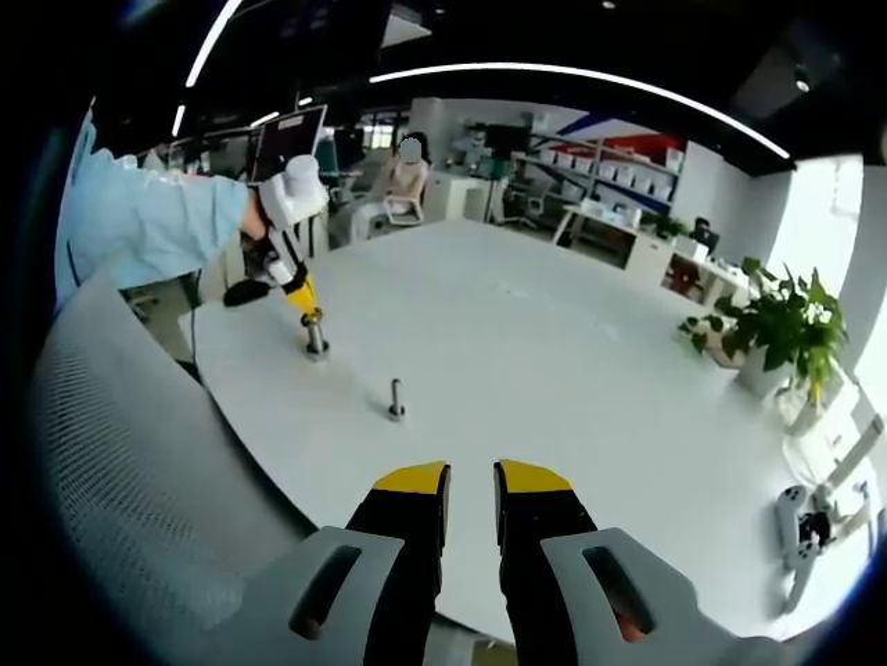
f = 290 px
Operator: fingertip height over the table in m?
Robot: 0.164m
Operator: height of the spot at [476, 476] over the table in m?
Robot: 0.000m
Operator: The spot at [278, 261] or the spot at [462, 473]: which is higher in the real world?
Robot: the spot at [278, 261]
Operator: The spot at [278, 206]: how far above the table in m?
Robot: 0.224m
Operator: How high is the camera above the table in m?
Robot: 0.278m
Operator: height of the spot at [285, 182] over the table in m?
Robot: 0.251m
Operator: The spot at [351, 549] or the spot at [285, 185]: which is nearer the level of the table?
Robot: the spot at [351, 549]
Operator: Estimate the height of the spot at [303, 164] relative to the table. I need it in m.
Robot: 0.269m
